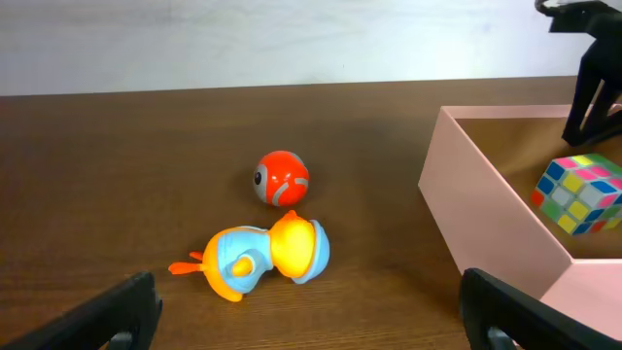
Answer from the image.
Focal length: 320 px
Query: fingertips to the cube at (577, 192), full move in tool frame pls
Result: right 10.1in, down 3.0in, forward 7.6in
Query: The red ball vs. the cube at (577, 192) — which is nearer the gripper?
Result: the red ball
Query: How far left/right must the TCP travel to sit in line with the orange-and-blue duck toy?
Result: left 1.9in
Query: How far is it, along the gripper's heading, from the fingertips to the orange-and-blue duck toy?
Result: about 4.6in
